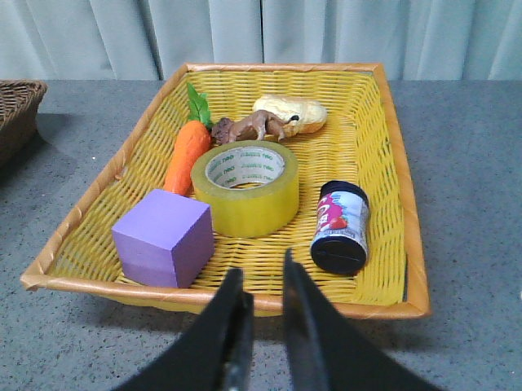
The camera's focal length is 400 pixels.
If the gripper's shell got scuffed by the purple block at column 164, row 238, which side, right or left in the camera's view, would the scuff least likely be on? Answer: right
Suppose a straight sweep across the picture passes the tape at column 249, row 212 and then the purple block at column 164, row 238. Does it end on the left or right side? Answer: left
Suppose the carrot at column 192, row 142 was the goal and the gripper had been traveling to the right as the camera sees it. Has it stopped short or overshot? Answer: overshot
